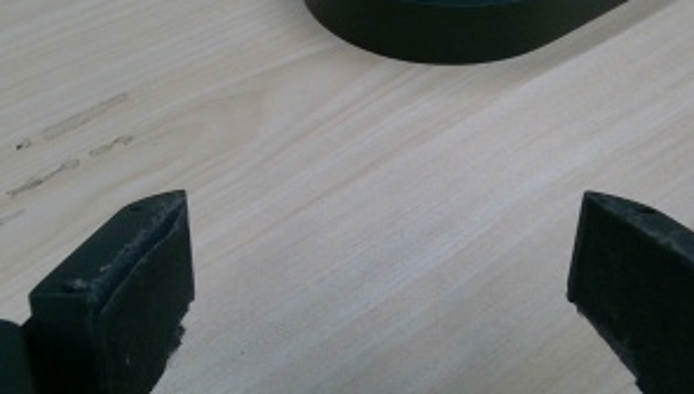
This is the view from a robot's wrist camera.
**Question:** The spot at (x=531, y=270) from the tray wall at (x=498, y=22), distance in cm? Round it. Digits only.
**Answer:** 11

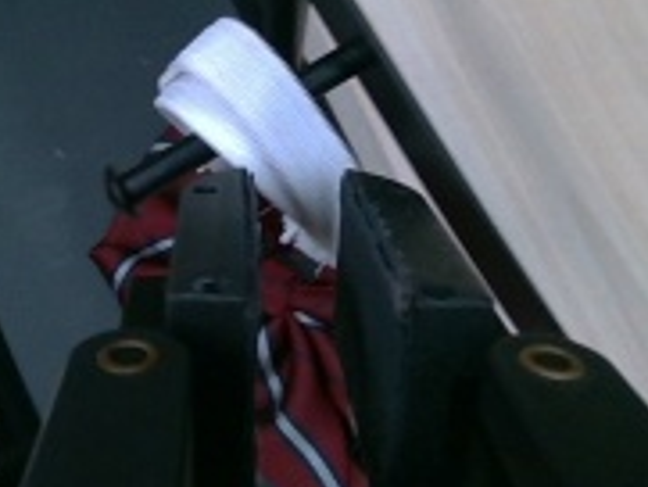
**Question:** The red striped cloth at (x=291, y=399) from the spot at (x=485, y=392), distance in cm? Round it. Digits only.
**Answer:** 18

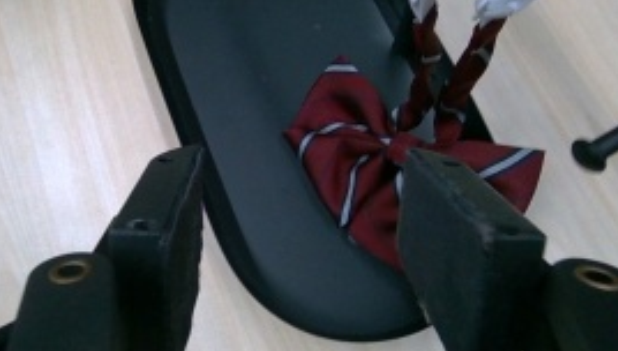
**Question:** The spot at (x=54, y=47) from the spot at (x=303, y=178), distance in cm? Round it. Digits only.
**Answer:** 19

